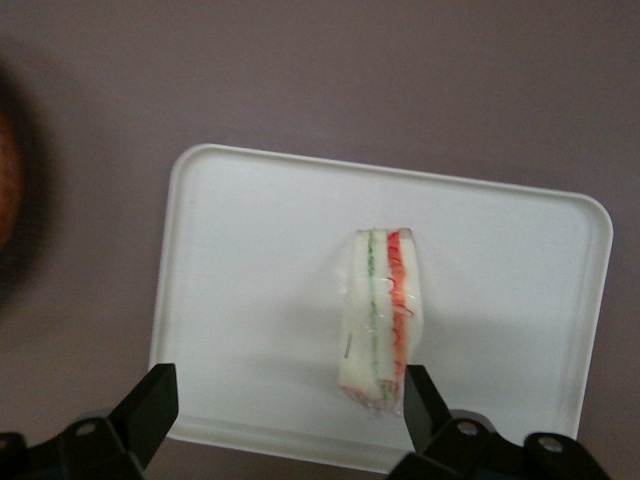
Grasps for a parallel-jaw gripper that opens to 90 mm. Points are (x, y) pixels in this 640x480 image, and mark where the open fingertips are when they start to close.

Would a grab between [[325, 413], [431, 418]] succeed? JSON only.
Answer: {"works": false, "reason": "slips"}

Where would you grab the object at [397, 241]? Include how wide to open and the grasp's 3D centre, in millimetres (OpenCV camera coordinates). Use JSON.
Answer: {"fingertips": [[331, 310], [431, 323]], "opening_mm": 84, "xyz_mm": [49, 60, 325]}

